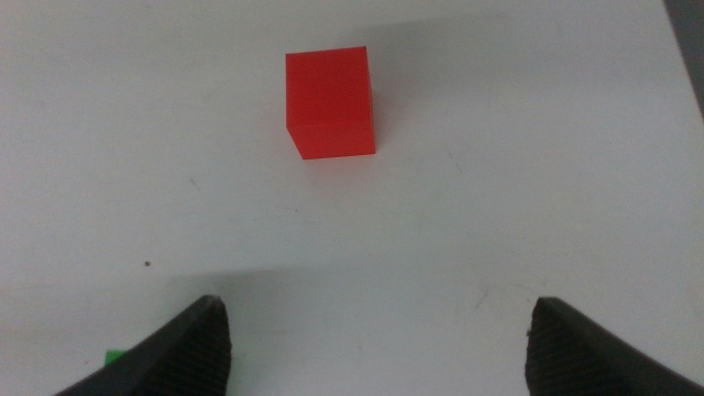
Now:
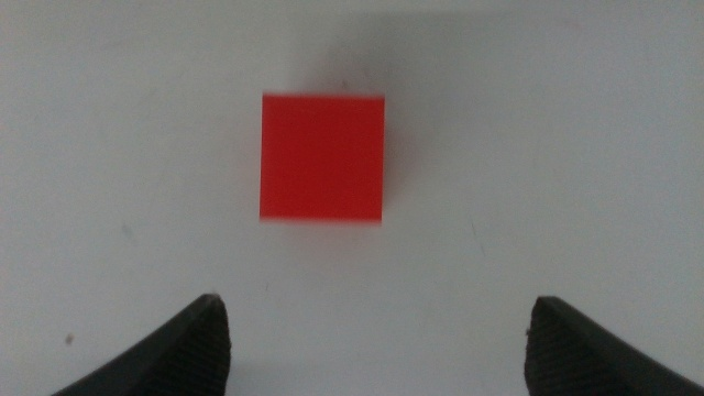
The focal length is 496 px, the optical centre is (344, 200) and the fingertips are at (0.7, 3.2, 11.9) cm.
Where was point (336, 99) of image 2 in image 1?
[333, 51]
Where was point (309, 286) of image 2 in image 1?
[327, 206]
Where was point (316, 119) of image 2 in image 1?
[321, 64]
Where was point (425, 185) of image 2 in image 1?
[407, 127]
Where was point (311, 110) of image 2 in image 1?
[318, 60]
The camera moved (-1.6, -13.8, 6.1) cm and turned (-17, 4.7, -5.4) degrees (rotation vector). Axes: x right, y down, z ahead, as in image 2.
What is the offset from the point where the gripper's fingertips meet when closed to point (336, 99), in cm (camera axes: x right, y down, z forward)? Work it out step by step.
In image 1: (333, 51)
Lens distortion: small
Corrected for the turn = (333, 51) rotated by (17, -4.7, 5.4) degrees = (311, -135)
Shift in y = -135 − 99 = -234 px
Pixels from centre = -135 − 200 = -335 px
Depth = (focal length × move down − pixels from centre × move ahead) ÷ shift = (496 × (-13.8) − (-335) × 6.1) ÷ (-234) = (-6844.8 − (-2043.5)) ÷ (-234) = -4801.3 ÷ (-234) = 20.5 cm
Right of the camera = (x − centre x) × depth ÷ focal length = (336 − 344) × 20.5 ÷ 496 = -0.3 cm
Down from the camera = (y − centre y) × depth ÷ focal length = (99 − 200) × 20.5 ÷ 496 = -4.2 cm
From the fingertips = (right, down, depth) − fingertips = (-0.3, -4.2, 20.5) − (0.7, 3.2, 11.9) = (-1.0, -7.4, 8.6) cm
Between the fingers? no
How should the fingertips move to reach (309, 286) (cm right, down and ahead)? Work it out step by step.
In image 1: (327, 206)
Lens distortion: small
Corrected for the turn = (327, 206) rotated by (17, -4.7, 5.4) degrees = (291, 51)
Shift in y = 51 − 286 = -235 px
Pixels from centre = 51 − 200 = -149 px
Depth = (focal length × move down − pixels from centre × move ahead) ÷ shift = (496 × (-13.8) − (-149) × 6.1) ÷ (-235) = (-6844.8 − (-908.9)) ÷ (-235) = -5935.9 ÷ (-235) = 25.3 cm
Right of the camera = (x − centre x) × depth ÷ focal length = (309 − 344) × 25.3 ÷ 496 = -1.8 cm
Down from the camera = (y − centre y) × depth ÷ focal length = (286 − 200) × 25.3 ÷ 496 = 4.4 cm
From the fingertips = (right, down, depth) − fingertips = (-1.8, 4.4, 25.3) − (0.7, 3.2, 11.9) = (-2.5, 1.2, 13.4) cm
Between the fingers? no
